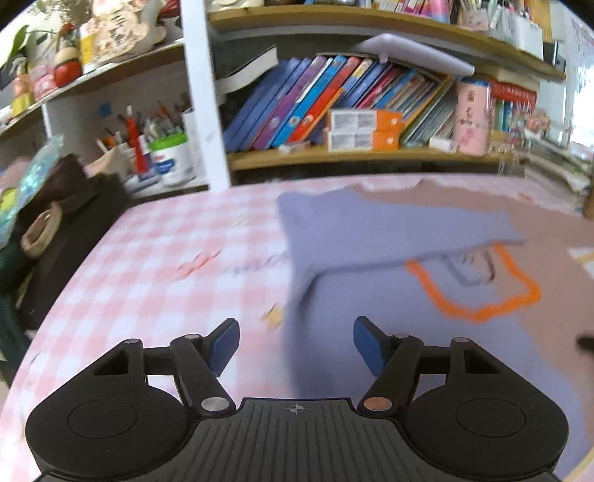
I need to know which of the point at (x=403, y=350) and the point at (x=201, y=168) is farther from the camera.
point at (x=201, y=168)
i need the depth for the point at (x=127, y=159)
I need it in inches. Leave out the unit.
21.6
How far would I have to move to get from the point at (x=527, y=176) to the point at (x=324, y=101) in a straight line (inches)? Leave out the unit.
21.2
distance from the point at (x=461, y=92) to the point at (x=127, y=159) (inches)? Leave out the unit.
30.6
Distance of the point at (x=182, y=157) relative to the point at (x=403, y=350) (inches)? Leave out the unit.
21.6
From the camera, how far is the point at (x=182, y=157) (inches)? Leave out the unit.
19.8
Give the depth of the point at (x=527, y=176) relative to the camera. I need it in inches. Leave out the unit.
19.5
